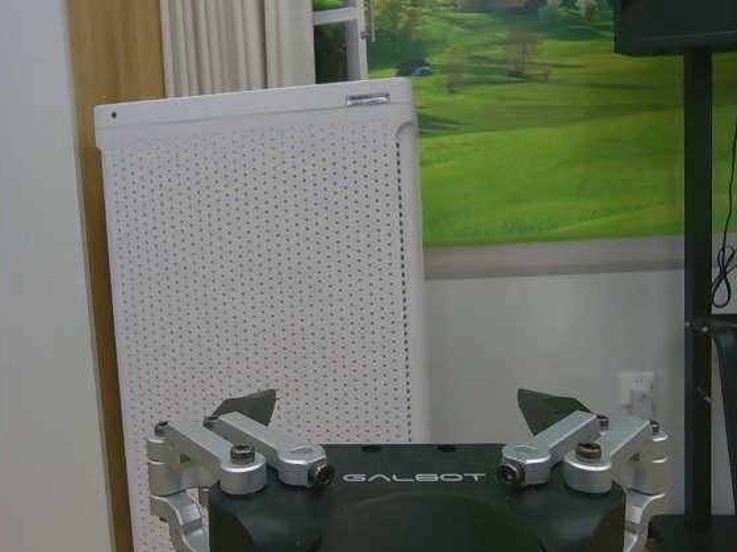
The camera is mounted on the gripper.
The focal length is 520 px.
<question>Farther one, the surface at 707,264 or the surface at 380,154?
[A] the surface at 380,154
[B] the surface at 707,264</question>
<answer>[B] the surface at 707,264</answer>
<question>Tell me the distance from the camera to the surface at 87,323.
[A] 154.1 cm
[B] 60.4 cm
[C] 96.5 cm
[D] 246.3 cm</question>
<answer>[C] 96.5 cm</answer>
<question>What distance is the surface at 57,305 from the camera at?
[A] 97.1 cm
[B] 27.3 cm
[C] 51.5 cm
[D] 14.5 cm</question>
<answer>[A] 97.1 cm</answer>
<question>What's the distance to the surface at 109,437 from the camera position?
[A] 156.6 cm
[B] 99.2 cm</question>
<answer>[B] 99.2 cm</answer>
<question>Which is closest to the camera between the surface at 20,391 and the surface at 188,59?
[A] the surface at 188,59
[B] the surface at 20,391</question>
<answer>[B] the surface at 20,391</answer>
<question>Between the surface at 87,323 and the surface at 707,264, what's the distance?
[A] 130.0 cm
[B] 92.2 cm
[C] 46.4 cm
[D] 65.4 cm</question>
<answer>[A] 130.0 cm</answer>
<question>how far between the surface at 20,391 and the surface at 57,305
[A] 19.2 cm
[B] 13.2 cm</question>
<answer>[A] 19.2 cm</answer>
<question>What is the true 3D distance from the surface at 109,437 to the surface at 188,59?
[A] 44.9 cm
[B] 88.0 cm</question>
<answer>[B] 88.0 cm</answer>
